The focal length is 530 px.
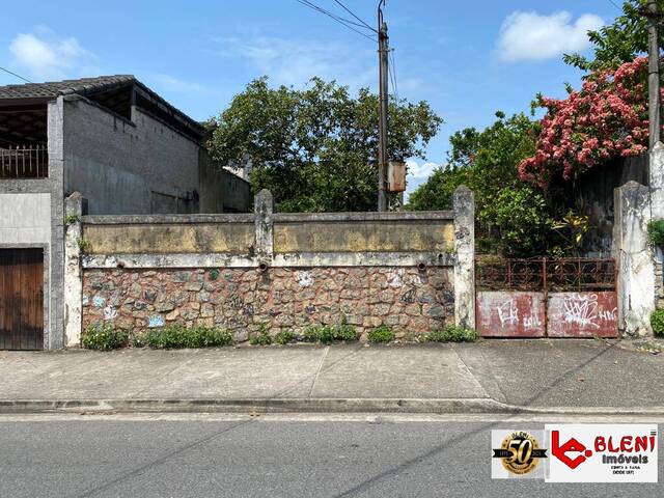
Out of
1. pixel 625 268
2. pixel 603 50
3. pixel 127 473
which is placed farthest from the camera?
pixel 603 50

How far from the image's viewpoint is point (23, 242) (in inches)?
391

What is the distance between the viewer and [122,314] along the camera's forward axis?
10000 mm

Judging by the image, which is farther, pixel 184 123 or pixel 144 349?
pixel 184 123

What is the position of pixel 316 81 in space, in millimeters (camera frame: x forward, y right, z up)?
(16812, -479, 5332)

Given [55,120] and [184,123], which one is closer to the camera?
[55,120]

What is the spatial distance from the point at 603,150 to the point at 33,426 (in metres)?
11.3

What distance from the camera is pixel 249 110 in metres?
16.4

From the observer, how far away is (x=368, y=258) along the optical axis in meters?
9.77

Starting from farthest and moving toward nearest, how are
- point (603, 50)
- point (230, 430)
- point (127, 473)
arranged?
1. point (603, 50)
2. point (230, 430)
3. point (127, 473)

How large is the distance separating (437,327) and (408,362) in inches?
65.0

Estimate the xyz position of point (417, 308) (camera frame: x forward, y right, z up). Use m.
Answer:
(9.72, 1.57, -1.10)

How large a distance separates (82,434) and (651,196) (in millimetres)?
9608

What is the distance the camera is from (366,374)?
24.9 feet

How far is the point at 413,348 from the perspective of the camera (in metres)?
9.23

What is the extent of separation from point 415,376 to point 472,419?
1.55 meters

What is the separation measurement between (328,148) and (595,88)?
24.9 feet

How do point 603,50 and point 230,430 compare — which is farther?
point 603,50

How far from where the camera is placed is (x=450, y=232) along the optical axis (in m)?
9.70

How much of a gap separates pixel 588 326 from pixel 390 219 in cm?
401

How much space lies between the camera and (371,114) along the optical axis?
54.1ft

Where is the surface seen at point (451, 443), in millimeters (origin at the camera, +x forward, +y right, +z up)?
(5152, 1169, -1897)

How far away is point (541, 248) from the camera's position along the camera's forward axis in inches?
491
